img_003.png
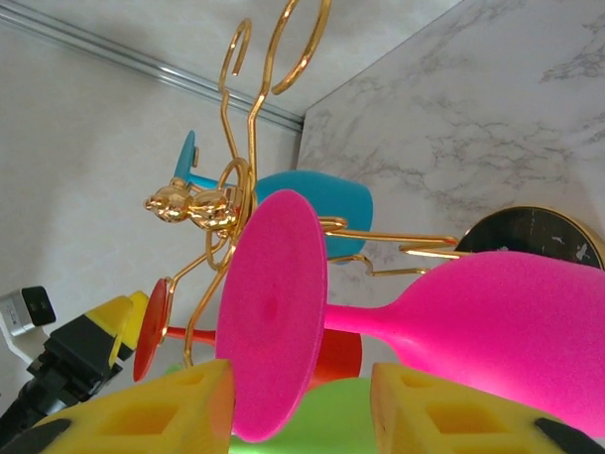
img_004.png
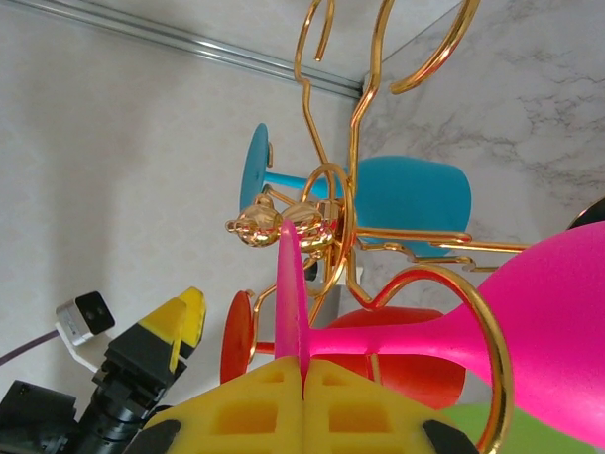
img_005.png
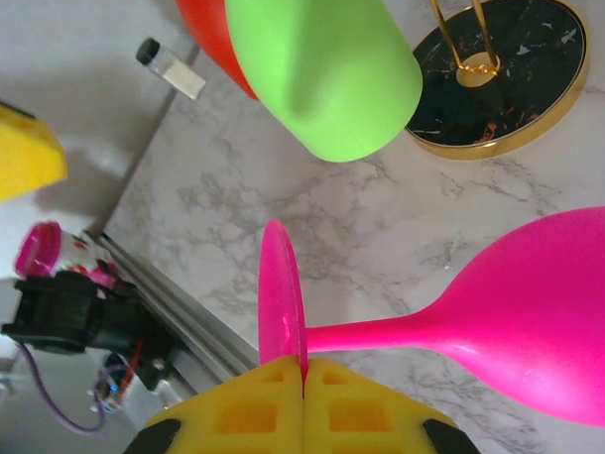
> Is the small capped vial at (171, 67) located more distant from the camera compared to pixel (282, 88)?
yes
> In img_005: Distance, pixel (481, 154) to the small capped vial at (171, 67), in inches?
~19.4 inches
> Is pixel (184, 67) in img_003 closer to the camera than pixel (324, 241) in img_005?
no
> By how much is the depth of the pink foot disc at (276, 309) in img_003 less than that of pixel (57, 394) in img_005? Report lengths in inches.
19.1 inches
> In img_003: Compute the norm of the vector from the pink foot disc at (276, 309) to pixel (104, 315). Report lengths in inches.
~12.1 inches
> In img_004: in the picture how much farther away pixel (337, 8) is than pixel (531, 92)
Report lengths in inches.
~7.3 inches
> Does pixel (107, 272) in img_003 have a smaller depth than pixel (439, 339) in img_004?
no
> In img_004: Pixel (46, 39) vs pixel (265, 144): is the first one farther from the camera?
yes
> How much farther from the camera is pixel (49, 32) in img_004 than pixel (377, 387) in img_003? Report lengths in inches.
24.0 inches
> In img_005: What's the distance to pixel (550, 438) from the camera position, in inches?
~9.4 inches
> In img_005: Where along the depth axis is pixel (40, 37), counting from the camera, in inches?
~24.1 inches
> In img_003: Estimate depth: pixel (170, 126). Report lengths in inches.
~32.8 inches
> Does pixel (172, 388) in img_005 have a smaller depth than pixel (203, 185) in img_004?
yes
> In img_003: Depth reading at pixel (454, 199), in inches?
~18.1 inches
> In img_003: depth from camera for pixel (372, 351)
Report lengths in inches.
~20.7 inches
